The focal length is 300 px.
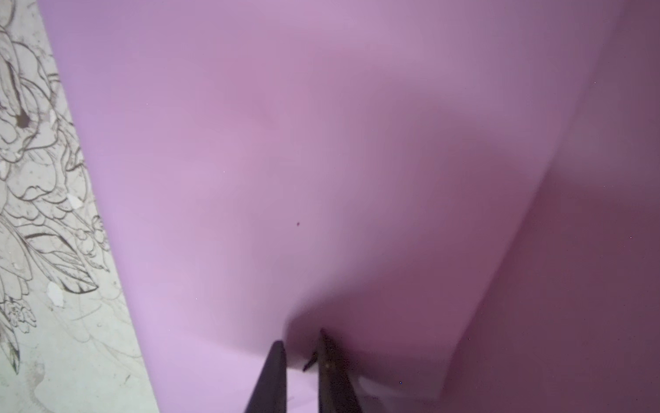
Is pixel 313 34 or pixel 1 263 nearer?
pixel 313 34

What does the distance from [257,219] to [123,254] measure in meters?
0.063

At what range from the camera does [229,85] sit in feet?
0.252

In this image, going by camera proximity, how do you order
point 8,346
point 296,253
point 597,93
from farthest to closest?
point 8,346
point 296,253
point 597,93

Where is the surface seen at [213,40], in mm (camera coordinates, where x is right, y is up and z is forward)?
(-31, 41, 74)

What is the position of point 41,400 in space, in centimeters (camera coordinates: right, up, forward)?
(-16.5, -10.4, 15.8)

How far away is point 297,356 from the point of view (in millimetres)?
103

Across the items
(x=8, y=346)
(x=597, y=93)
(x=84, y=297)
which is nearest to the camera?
(x=597, y=93)

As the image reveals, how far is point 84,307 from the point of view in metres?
0.125

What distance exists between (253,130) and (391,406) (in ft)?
0.296

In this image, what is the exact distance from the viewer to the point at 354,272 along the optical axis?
0.291ft

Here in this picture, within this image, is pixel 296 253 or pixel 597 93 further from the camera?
pixel 296 253

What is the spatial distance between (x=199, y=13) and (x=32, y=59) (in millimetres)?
76

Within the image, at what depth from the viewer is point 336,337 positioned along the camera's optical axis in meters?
0.097

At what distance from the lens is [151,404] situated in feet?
0.433

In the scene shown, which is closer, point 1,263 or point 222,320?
point 222,320

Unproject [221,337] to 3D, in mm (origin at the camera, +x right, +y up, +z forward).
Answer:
(-41, -45, 109)

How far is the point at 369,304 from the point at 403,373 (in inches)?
0.91

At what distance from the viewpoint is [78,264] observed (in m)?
0.118

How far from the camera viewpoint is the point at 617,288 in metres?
0.075

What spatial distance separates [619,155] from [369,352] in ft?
0.250

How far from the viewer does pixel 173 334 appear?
0.114 m

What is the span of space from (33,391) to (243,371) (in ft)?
0.493
